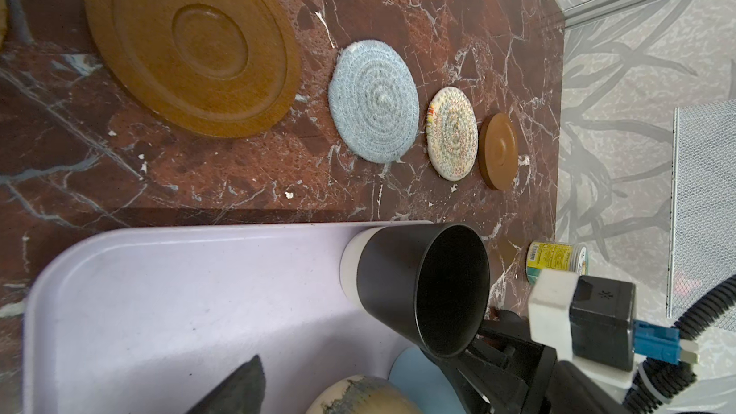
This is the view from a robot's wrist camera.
Q: left or right for the grey-blue coaster near (x=373, y=97)
a: right
b: left
A: b
Q: What do the fingertips have to move, sideways, up/down and forward/back, to reach the wooden coaster near (x=189, y=22)?
a: 5.0 inches left, then 3.9 inches down, then 5.7 inches forward
b: 5.0 inches right, then 3.9 inches down, then 5.7 inches forward
c: 5.0 inches right, then 3.9 inches up, then 5.7 inches forward
d: 5.0 inches left, then 3.9 inches up, then 5.7 inches forward
A: d
Q: up/down in my cam frame to face the grey-blue coaster near (x=373, y=97)
a: down
b: up
A: b
Q: How far forward, along the gripper's axis, is the grey-blue coaster near (x=373, y=97) from the tips of the jaws?
a: 1.8 inches
b: 5.3 inches
c: 9.1 inches
d: 3.1 inches
A: c
